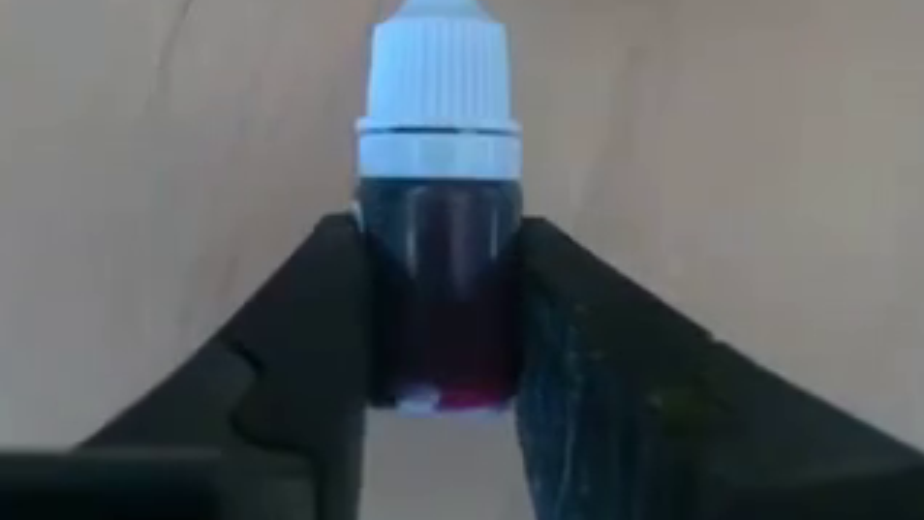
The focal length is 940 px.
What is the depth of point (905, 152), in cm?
12.7
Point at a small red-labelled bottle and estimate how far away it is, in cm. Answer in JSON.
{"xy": [437, 129], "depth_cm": 9.8}
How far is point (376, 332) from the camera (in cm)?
9.6
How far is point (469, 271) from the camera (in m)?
0.095
